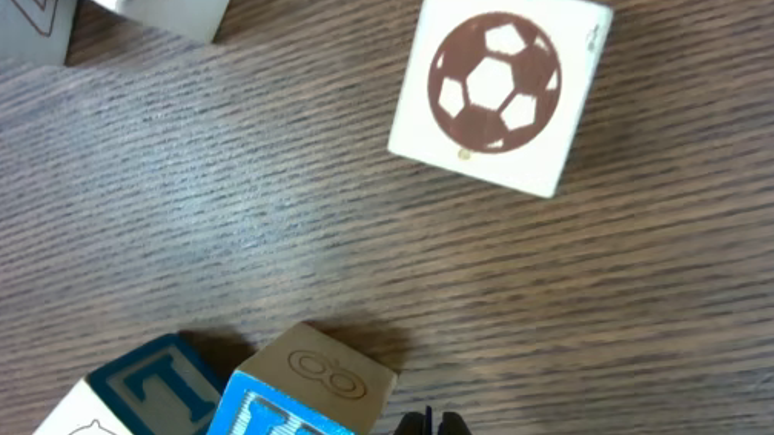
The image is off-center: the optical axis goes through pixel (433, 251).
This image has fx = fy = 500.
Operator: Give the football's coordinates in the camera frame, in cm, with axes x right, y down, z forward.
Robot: (1.0, -2.7, 7.8)
